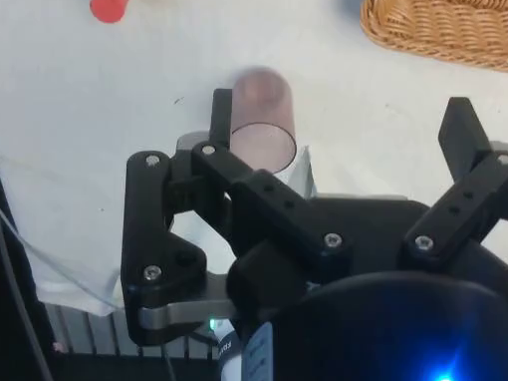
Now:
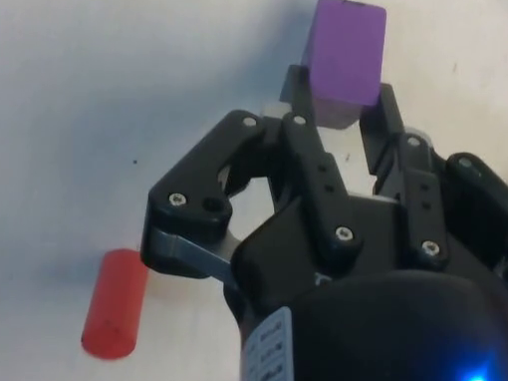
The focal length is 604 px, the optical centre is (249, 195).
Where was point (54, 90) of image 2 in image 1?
out of view
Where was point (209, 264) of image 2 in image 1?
moved
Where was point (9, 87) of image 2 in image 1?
out of view
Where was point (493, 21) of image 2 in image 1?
out of view
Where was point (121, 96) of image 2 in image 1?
out of view
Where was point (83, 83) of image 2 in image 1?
out of view
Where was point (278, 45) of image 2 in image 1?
out of view
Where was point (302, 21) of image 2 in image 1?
out of view
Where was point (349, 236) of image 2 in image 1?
moved
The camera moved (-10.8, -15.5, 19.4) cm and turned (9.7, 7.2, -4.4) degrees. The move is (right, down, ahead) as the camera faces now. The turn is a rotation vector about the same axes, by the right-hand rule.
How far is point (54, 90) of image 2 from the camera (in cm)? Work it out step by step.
Same point in image 1: out of view, so can't triangulate
Depth ≈ 29.3 cm
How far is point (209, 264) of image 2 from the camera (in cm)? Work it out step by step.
Same point in image 1: it moved, so can't triangulate
Depth ≈ 15.3 cm
